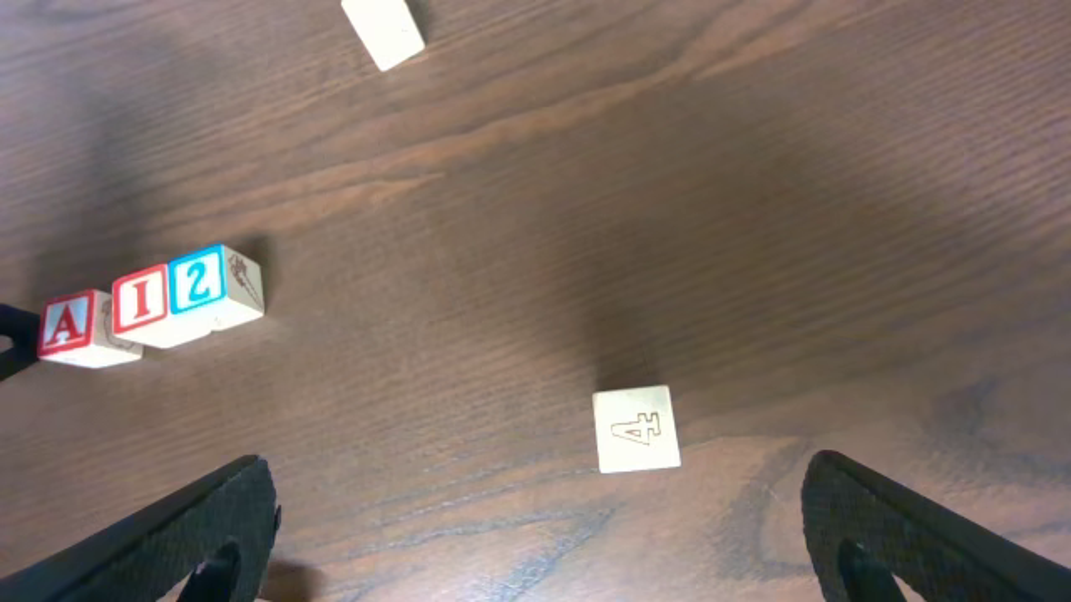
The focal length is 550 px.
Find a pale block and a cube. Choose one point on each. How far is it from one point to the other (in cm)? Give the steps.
Pale block: pixel (392, 27), depth ≈ 29.4 cm
Cube: pixel (213, 276), depth ≈ 25.6 cm
Gap in the image plane ≈ 15.7 cm
Depth gap = 29.4 - 25.6 = 3.8 cm
Total distance = √(gap in the image plane² + depth gap²) = √(15.7² + 3.8²) = 16.2 cm
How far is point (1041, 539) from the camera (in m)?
0.199
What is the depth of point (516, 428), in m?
0.241
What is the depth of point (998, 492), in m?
0.205
